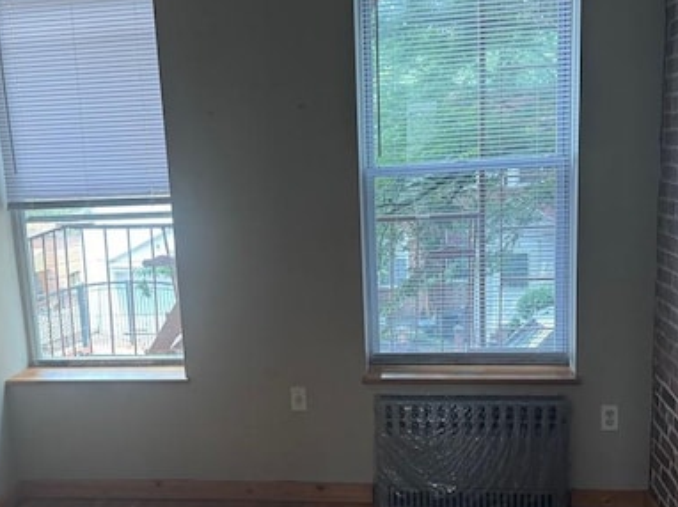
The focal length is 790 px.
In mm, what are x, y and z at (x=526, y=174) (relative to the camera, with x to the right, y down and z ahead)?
(740, -310, 3201)

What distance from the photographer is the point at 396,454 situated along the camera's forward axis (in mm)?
3230

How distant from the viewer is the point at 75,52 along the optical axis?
3307 millimetres

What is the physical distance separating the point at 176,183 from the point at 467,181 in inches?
47.0

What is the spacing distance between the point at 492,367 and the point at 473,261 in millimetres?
453

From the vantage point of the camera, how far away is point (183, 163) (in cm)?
324

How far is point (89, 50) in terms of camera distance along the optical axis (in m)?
3.30

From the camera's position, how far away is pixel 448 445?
3.21m

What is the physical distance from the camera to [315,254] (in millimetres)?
3228

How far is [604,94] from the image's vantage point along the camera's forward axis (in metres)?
3.04

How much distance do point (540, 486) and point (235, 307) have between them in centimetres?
144

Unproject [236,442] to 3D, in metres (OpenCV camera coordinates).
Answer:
(-0.45, 0.82, 3.37)

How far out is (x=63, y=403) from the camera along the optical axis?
3.40 m

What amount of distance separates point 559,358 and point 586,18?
1331 mm

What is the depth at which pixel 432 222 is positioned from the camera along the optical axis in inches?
128

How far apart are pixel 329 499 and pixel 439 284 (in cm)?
104

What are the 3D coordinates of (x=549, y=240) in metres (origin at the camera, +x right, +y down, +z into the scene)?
(0.84, -0.05, 3.23)

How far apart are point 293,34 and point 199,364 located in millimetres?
1417
